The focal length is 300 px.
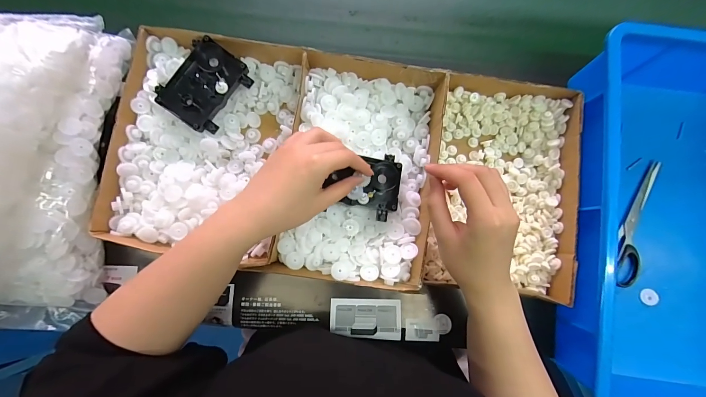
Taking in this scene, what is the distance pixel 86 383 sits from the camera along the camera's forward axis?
222 millimetres

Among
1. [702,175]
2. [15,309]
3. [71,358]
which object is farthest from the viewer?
[702,175]

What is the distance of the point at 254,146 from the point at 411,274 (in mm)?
256

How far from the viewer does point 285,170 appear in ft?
0.933

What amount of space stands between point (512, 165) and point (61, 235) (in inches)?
20.98

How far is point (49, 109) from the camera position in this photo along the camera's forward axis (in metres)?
0.313

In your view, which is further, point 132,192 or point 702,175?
point 702,175

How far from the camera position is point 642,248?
37.9cm

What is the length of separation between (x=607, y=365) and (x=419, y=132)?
30.9 cm

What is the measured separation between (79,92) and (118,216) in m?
0.147

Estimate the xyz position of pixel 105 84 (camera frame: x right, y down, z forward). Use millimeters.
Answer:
(-301, -139, 367)

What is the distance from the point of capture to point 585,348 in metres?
0.317

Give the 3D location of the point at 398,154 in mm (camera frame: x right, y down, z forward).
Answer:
(59, -57, 391)

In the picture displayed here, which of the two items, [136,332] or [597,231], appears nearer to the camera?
[136,332]

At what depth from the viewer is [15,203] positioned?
0.991 ft

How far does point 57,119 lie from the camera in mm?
328

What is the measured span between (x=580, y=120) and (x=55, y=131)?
590 mm

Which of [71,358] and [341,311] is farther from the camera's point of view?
[341,311]

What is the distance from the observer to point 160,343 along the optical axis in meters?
0.280

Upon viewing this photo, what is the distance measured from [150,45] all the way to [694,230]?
2.377 feet

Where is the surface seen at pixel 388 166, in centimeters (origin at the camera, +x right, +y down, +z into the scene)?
(4.3, -3.8, 36.2)

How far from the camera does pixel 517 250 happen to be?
0.374 metres

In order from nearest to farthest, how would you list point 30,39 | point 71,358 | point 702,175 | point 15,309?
point 71,358, point 30,39, point 15,309, point 702,175
